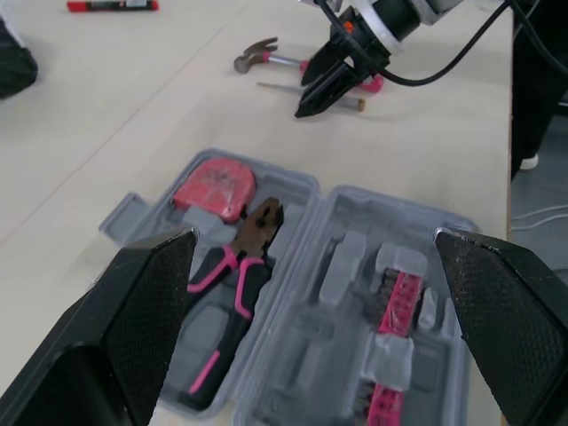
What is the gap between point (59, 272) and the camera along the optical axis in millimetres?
278

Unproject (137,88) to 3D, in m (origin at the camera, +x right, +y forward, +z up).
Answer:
(-0.186, 0.429, 0.156)

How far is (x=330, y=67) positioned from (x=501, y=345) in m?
0.326

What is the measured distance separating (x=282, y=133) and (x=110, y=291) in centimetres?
32.0

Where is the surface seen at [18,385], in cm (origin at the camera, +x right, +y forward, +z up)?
(-4.1, 5.3, -2.6)

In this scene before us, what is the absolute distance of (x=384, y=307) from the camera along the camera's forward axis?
231mm

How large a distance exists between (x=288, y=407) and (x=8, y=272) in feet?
0.815

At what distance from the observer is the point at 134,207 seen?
0.270m

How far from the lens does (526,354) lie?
64mm

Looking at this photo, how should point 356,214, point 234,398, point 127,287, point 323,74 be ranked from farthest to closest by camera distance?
point 323,74
point 356,214
point 234,398
point 127,287

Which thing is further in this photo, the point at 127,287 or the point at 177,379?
the point at 177,379

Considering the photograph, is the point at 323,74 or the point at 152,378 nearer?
the point at 152,378

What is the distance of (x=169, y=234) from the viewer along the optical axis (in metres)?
0.090

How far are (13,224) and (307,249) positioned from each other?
0.267 meters

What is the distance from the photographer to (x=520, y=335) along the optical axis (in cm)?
6.6

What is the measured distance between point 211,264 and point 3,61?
369mm

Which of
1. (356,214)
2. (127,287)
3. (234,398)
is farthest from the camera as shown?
(356,214)

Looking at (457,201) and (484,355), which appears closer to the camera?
(484,355)

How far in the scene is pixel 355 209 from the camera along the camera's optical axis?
28.7cm

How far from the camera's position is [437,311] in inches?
9.07

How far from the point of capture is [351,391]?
20.8 cm

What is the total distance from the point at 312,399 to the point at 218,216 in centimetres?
14.6

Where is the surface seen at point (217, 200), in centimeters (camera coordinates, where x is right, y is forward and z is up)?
(-5.6, 28.2, 1.1)
